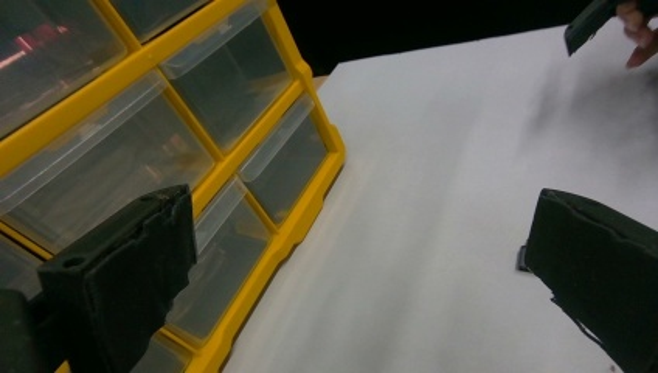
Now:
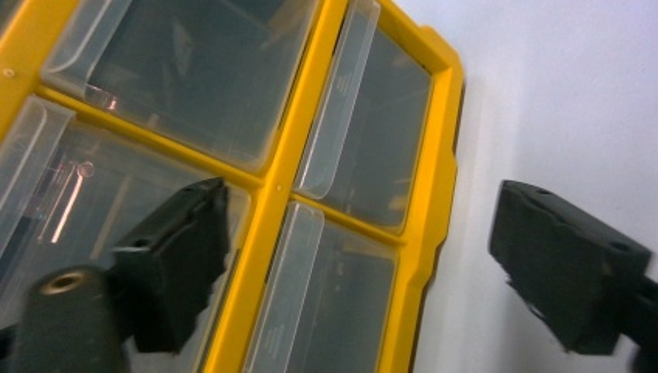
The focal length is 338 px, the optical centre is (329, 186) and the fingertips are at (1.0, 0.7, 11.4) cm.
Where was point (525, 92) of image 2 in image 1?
[368, 180]
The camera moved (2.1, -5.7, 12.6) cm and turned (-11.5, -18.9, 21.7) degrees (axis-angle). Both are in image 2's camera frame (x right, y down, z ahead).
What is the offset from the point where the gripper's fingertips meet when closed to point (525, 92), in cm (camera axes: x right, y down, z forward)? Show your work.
Same point in image 1: (368, 180)
Lens distortion: small
Corrected for the turn = (368, 180) rotated by (11.5, 18.9, -21.7) degrees = (471, 69)
Disparity in x = 471 − 525 = -54 px
Pixels from centre = 471 − 329 = 142 px
Depth = (focal length × move right − pixels from centre × move ahead) ÷ disparity = (338 × 2.1 − 142 × 12.6) ÷ (-54) = (709.8 − 1789.2) ÷ (-54) = -1079.4 ÷ (-54) = 20.0 cm
Right of the camera = (x − centre x) × depth ÷ focal length = (525 − 329) × 20.0 ÷ 338 = 11.6 cm
Down from the camera = (y − centre y) × depth ÷ focal length = (92 − 186) × 20.0 ÷ 338 = -5.6 cm
From the fingertips = (right, down, depth) − fingertips = (11.6, -5.6, 20.0) − (1.0, 0.7, 11.4) = (10.6, -6.3, 8.6) cm
Would closing now pinch that exact spot? no
